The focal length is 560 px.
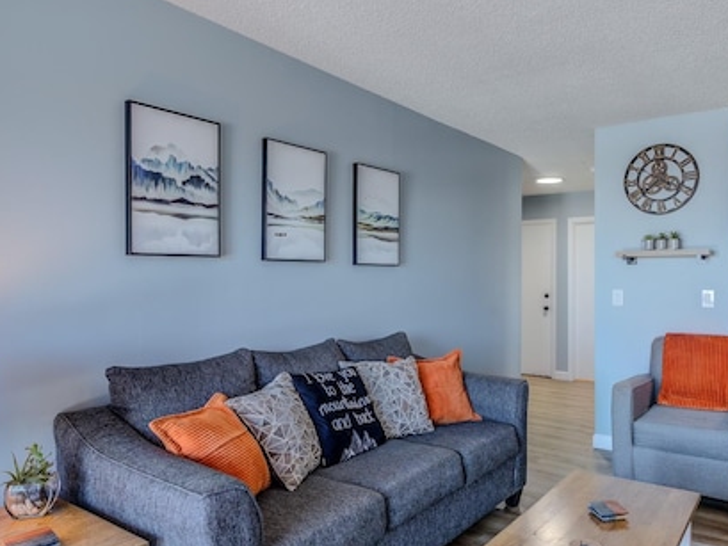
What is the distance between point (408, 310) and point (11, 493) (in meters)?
2.38

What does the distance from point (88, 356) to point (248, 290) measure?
754 millimetres

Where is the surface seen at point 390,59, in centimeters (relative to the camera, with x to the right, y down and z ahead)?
(15, -110, 291)

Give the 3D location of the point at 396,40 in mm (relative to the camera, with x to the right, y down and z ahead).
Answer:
(164, -1107, 2668)

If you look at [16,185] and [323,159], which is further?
[323,159]

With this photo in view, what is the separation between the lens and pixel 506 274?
4.72 meters

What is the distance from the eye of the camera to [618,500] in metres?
1.96

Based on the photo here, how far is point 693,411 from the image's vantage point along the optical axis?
307 centimetres

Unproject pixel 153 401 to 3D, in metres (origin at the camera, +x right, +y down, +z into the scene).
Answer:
(-0.75, 0.47, 2.14)

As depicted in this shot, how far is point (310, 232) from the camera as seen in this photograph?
10.1 ft

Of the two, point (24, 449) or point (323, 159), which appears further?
point (323, 159)

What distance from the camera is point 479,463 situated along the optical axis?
2.51 m

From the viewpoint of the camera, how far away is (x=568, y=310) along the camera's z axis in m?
6.66

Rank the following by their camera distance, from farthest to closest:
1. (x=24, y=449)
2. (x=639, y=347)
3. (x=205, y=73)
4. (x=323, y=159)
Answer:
(x=639, y=347)
(x=323, y=159)
(x=205, y=73)
(x=24, y=449)

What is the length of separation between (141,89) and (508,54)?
5.50ft

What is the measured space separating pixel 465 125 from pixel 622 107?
1.09 metres

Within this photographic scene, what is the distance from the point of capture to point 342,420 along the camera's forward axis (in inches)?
95.4

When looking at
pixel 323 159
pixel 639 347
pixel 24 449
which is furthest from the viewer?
pixel 639 347

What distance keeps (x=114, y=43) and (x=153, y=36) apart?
0.18 meters

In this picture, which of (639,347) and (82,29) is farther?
(639,347)

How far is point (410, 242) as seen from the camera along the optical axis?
377 cm

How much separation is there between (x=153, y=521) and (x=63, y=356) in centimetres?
81

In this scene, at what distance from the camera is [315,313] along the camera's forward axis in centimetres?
312
